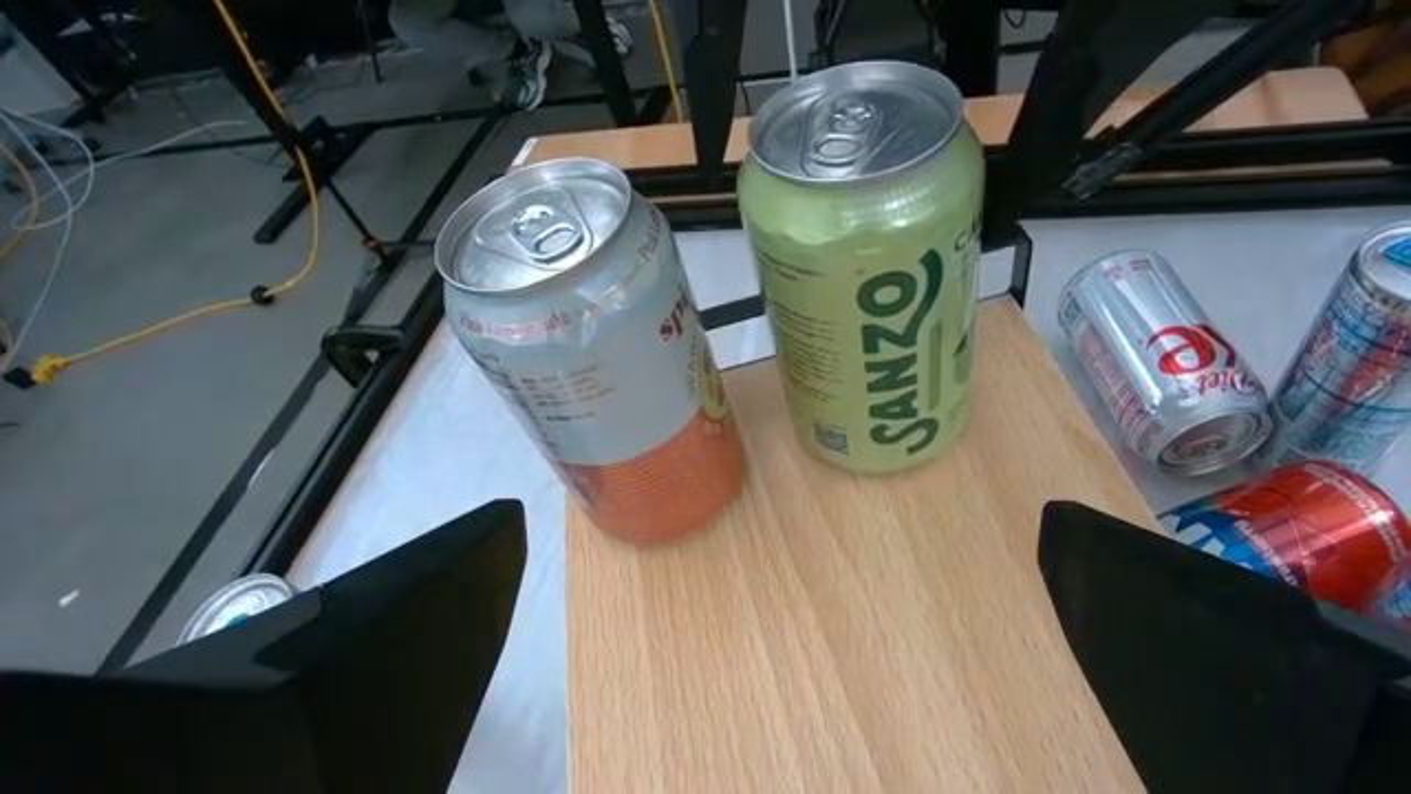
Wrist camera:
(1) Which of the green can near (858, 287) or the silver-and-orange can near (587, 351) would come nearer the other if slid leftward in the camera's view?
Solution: the green can
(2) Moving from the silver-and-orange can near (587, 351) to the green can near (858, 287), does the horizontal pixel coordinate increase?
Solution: yes
